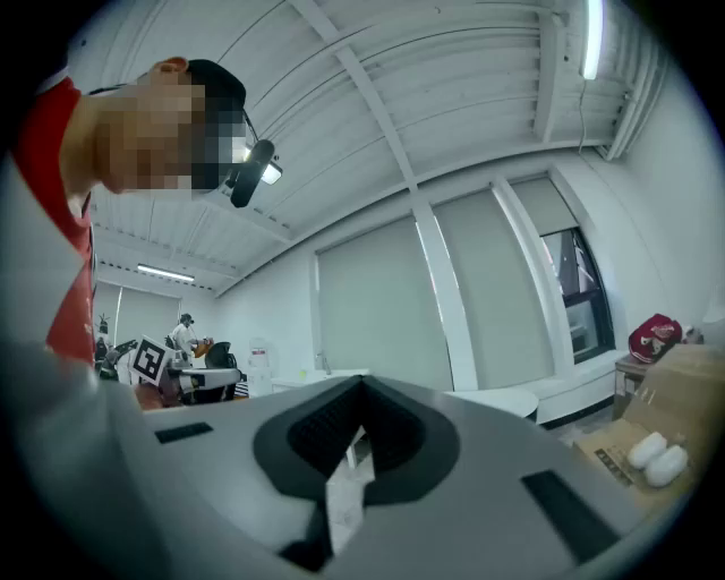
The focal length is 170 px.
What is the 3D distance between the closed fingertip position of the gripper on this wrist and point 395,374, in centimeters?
183.9

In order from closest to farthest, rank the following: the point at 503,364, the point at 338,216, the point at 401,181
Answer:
1. the point at 503,364
2. the point at 401,181
3. the point at 338,216

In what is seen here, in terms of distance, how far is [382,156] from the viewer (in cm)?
153.2

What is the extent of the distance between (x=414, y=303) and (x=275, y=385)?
1.731 meters

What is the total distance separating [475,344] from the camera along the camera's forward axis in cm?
141.8

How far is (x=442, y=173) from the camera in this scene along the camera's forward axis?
1574 millimetres

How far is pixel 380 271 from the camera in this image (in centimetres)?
203.3

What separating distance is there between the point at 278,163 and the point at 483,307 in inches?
99.59

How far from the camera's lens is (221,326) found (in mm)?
3583

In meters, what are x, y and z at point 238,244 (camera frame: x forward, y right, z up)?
(2.455, -2.149, 0.792)

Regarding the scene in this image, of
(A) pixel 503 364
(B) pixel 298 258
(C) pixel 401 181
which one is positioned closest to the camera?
(A) pixel 503 364

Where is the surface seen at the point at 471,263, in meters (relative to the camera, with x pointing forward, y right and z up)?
(1.569, 1.088, 0.280)

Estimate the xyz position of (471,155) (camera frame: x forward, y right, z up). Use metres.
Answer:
(1.359, 1.134, 1.440)

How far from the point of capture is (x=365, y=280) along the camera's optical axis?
209.8cm

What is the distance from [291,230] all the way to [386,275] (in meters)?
1.639

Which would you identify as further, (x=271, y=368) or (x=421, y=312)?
(x=271, y=368)

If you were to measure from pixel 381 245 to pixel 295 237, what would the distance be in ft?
4.234

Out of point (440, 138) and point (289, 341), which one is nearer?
point (440, 138)

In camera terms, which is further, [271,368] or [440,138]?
[271,368]

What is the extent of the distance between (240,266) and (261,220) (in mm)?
1665

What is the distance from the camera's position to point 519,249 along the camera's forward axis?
1.355 meters

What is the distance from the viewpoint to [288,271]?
2582 millimetres

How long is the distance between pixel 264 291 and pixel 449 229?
303.4cm

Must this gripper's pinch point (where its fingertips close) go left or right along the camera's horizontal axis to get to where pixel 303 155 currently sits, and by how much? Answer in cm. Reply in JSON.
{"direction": "left", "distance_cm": 62.2}

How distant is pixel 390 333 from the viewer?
1828mm

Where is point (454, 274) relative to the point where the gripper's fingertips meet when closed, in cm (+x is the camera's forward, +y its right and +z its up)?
(141.9, 86.6, 20.7)

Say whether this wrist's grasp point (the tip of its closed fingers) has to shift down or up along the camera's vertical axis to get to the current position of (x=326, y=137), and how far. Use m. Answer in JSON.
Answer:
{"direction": "up", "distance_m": 1.497}
